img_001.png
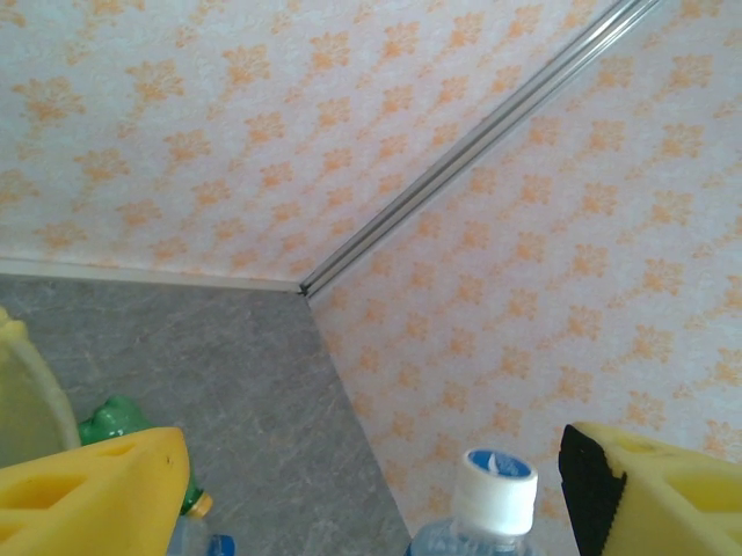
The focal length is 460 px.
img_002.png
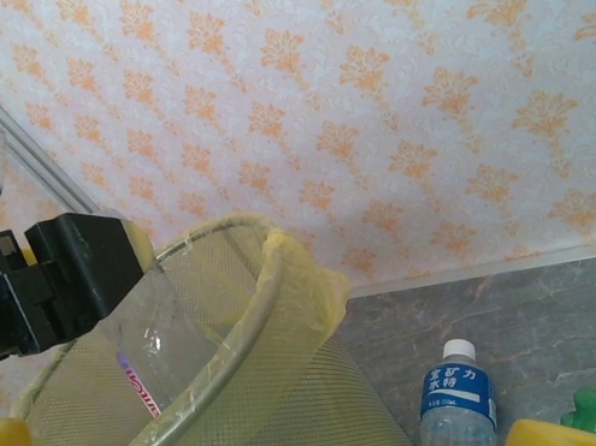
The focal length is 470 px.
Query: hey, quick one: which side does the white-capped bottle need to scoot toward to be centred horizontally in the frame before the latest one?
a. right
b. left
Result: b
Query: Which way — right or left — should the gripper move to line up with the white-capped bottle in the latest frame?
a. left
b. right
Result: b
